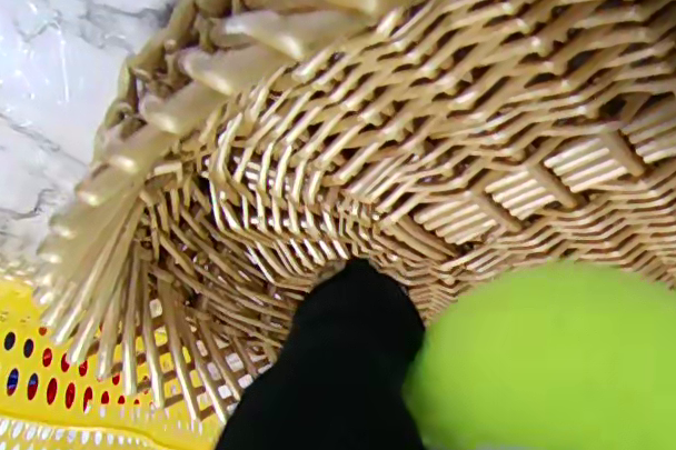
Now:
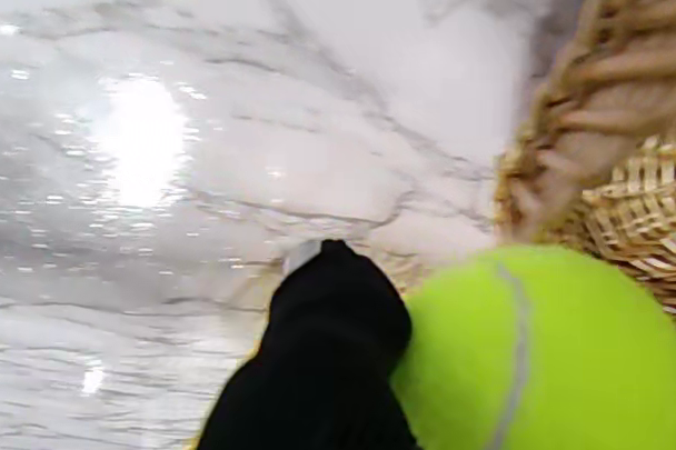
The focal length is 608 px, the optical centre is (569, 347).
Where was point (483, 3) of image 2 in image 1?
[76, 31]
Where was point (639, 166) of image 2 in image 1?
[277, 206]
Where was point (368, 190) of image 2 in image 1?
out of view
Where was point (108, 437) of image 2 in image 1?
out of view
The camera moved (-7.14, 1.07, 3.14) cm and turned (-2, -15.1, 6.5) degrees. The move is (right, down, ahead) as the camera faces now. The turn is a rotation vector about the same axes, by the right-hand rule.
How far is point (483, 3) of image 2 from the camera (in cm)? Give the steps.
Match in image 1: (76, 31)
Lens distortion: too large to triangulate
Depth: about 15.4 cm
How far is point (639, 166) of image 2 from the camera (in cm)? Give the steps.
Match in image 1: (277, 206)
Lens distortion: small
With the camera's turn undone = (277, 206) rotated by (2, 15.1, -6.5) degrees = (440, 219)
Disparity in x = 440 - 639 = -199 px
Pixels from centre = 440 - 569 = -129 px
Depth = (focal length * move right - pixels from centre * move ahead) / disparity = (608 * (-7.14) - (-129) * 3.14) / (-199) = (-4341.12 - (-405.06)) / (-199) = -3936.06 / (-199) = 19.8 cm
